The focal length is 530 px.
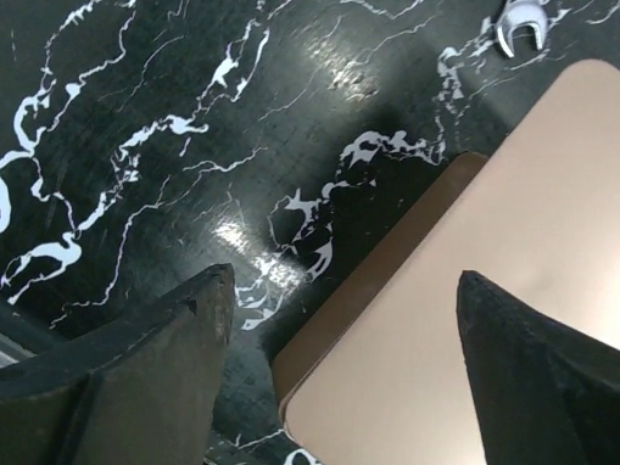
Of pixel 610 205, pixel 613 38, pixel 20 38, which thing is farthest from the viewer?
pixel 613 38

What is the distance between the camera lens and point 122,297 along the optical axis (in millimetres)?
324

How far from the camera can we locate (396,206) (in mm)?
330

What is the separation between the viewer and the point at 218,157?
0.306m

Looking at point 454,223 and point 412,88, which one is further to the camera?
point 412,88

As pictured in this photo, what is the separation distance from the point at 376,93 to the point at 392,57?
22 mm

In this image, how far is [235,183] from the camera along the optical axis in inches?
12.29

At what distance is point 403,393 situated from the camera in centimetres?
20.7

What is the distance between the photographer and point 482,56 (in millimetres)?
309

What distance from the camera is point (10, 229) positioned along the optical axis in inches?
11.95

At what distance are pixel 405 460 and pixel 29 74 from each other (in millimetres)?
262

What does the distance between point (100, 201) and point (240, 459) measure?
0.655 ft

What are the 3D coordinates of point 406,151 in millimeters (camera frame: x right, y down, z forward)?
(60, -50, 320)

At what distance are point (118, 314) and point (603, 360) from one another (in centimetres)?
29.6

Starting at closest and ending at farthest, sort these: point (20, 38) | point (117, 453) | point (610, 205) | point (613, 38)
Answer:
1. point (117, 453)
2. point (610, 205)
3. point (20, 38)
4. point (613, 38)

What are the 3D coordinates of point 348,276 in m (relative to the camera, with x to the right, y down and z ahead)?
(0.026, 0.028, 0.340)

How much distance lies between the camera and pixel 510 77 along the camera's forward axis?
315 mm

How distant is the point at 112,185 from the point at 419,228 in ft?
0.572

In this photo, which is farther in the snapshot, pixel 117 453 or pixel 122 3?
pixel 122 3

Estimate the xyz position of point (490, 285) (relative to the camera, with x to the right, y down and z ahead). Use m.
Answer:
(0.043, 0.013, 0.123)

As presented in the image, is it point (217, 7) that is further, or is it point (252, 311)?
point (252, 311)

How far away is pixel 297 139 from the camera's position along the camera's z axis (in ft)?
1.014

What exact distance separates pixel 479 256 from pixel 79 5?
0.767ft
